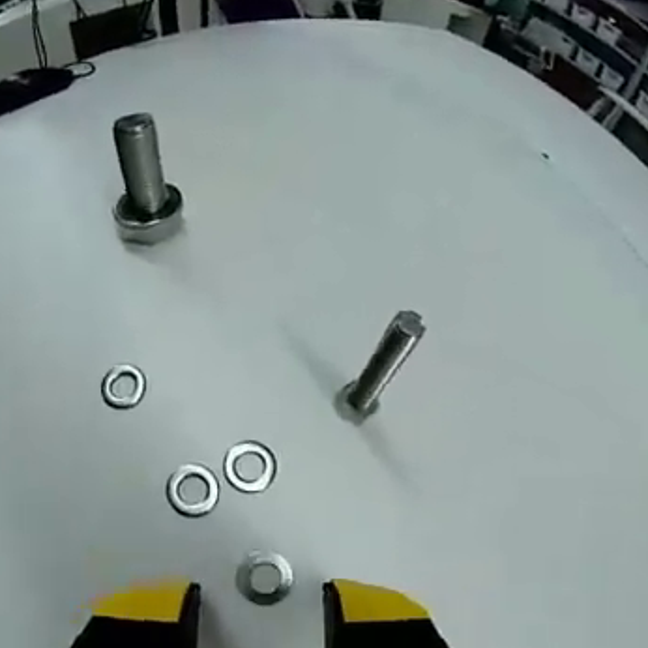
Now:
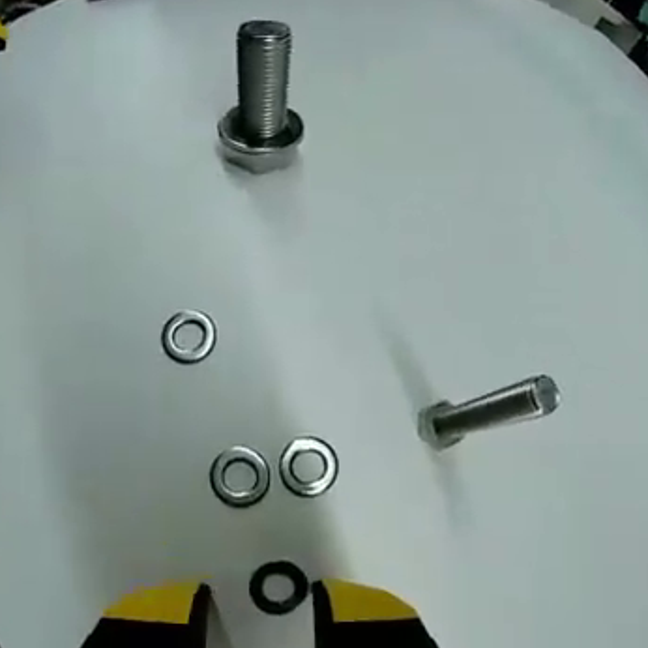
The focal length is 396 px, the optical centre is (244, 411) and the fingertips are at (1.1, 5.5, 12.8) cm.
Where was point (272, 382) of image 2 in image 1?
[198, 407]
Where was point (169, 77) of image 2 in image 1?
[65, 178]
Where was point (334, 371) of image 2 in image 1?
[250, 384]
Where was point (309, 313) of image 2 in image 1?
[218, 343]
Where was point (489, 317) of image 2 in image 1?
[375, 302]
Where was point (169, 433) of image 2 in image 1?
[120, 468]
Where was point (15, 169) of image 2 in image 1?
out of view
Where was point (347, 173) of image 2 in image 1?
[227, 223]
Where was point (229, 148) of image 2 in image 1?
[125, 229]
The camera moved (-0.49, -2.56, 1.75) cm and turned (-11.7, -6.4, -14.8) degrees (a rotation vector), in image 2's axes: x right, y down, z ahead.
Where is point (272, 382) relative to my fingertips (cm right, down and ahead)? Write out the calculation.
In image 1: (198, 407)
Lens distortion: small
With the camera's turn undone = (198, 407) rotated by (11.7, 6.4, 14.8) degrees = (255, 320)
Shift in y = 320 - 382 = -62 px
Pixels from centre = 320 - 411 = -91 px
Depth = (focal length * move down - pixels from centre * move ahead) / shift = (396 * (-2.56) - (-91) * 1.75) / (-62) = (-1013.76 - (-159.25)) / (-62) = -854.51 / (-62) = 13.8 cm
Right of the camera = (x - centre x) * depth / focal length = (272 - 244) * 13.8 / 396 = 1.0 cm
Down from the camera = (y - centre y) * depth / focal length = (382 - 411) * 13.8 / 396 = -1.0 cm
Offset = (right, down, depth) - fingertips = (1.0, -1.0, 13.8) - (1.1, 5.5, 12.8) = (-0.1, -6.5, 1.0) cm
Between the fingers? no
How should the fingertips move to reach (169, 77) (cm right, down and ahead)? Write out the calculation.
In image 1: (65, 178)
Lens distortion: too large to triangulate
Depth by eye: about 16.7 cm
Right of the camera: about -4.4 cm
Down from the camera: about -19.5 cm
Offset = (right, down, depth) - fingertips = (-4.4, -19.5, 16.7) - (1.1, 5.5, 12.8) = (-5.5, -25.0, 3.9) cm
Between the fingers? no
